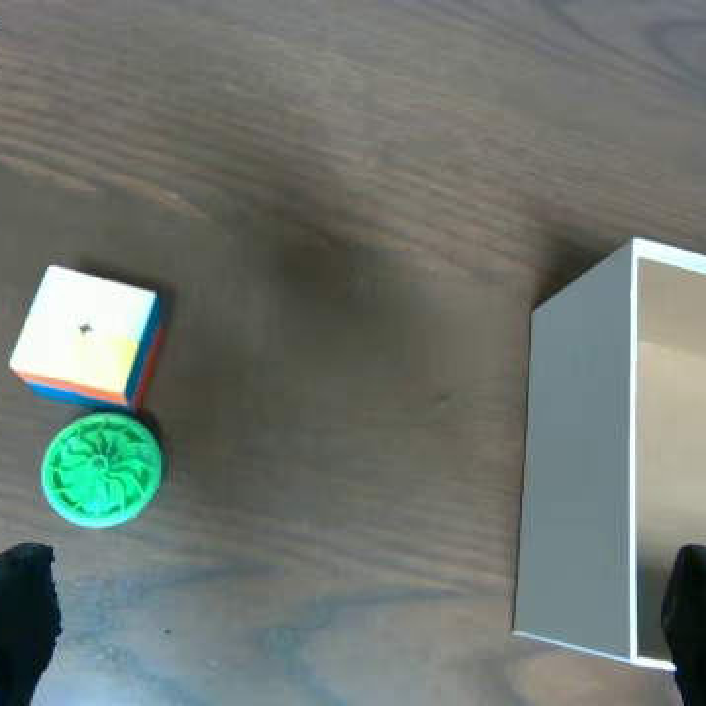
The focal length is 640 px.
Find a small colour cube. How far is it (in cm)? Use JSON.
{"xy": [83, 353], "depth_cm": 27.7}
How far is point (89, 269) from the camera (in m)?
0.339
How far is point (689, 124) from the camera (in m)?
0.474
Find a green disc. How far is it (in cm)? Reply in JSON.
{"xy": [100, 461], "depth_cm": 28.7}
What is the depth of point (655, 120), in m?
0.468
